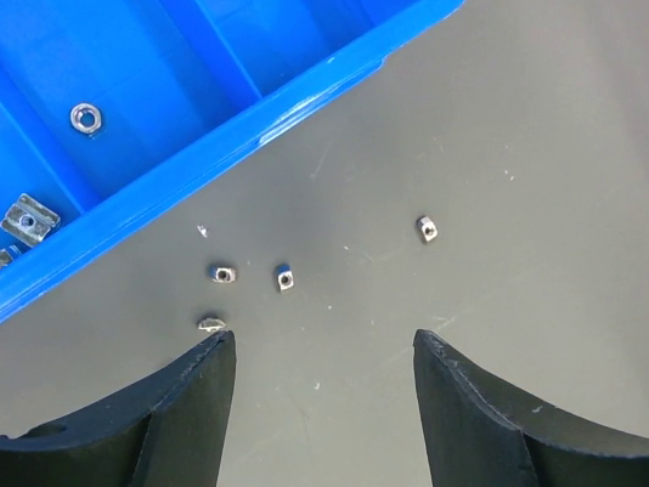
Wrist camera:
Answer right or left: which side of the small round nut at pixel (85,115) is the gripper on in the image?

right

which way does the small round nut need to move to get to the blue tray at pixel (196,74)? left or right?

right

